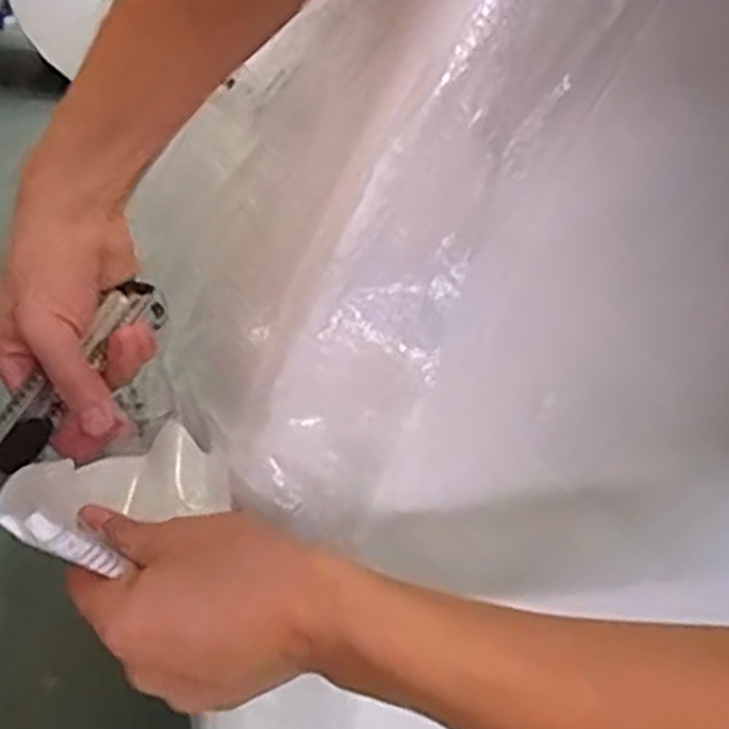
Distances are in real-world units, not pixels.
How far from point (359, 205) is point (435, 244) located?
35mm

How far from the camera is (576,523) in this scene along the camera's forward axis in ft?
1.54

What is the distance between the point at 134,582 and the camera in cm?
36.1

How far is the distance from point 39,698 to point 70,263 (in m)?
1.01

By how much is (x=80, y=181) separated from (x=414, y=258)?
0.17m

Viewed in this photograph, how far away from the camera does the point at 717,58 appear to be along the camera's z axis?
1.286 ft

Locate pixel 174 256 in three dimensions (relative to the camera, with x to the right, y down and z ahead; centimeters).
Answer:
(-12.3, -7.0, 59.4)

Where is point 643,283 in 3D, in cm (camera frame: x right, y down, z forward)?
(12.3, -3.6, 42.6)

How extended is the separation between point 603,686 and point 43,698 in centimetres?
116.0

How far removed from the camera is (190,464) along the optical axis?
0.45 m

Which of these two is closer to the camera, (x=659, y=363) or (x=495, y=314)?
(x=495, y=314)

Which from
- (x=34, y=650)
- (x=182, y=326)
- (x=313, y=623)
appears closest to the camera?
(x=313, y=623)

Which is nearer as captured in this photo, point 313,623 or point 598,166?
point 313,623

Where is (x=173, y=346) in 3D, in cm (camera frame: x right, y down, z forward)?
(-11.6, -1.1, 55.7)

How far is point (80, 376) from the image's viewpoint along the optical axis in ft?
1.42

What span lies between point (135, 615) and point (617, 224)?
0.26 metres

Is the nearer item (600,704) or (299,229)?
(600,704)

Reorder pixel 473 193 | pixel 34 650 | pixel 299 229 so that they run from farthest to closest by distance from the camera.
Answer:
pixel 34 650 > pixel 299 229 > pixel 473 193

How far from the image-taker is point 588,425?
0.45m

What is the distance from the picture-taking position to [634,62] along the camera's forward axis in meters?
0.37

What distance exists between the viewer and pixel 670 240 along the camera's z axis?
42.1cm

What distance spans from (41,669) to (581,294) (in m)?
1.14

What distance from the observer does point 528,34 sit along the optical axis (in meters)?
0.35
